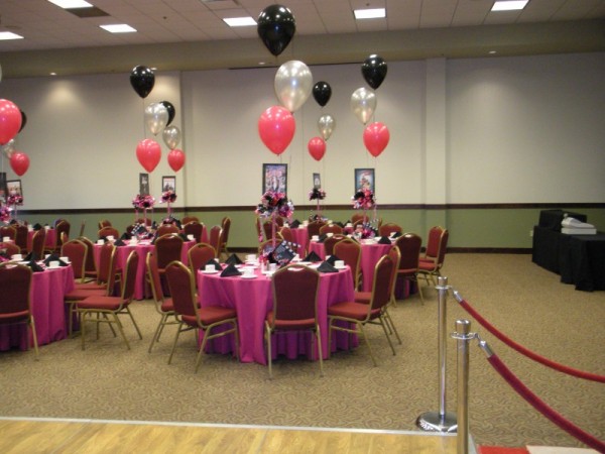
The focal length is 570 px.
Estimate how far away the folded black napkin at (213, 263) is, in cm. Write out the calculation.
Edges: (201, 267), (222, 268)
Actual span ~ 20.6 cm
Span in pixels = sqrt((222 - 201)**2 + (268 - 267)**2) = 21 px
Distance = focal length * actual span / span in pixels = 570 * 20.6 / 21 = 559.1 cm
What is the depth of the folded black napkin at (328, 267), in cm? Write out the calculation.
Edges: (317, 270), (337, 269)
Actual span ~ 18.7 cm
Span in pixels = sqrt((337 - 317)**2 + (270 - 269)**2) = 20 px
Distance = focal length * actual span / span in pixels = 570 * 18.7 / 20 = 533.0 cm
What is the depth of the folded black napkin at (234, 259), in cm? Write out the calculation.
Edges: (225, 261), (242, 261)
Actual span ~ 18.2 cm
Span in pixels = 242 - 225 = 17 px
Distance = focal length * actual span / span in pixels = 570 * 18.2 / 17 = 610.2 cm
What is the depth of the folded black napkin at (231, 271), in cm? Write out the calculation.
Edges: (220, 275), (241, 273)
Actual span ~ 19.7 cm
Span in pixels = sqrt((241 - 220)**2 + (275 - 273)**2) = 21 px
Distance = focal length * actual span / span in pixels = 570 * 19.7 / 21 = 534.7 cm
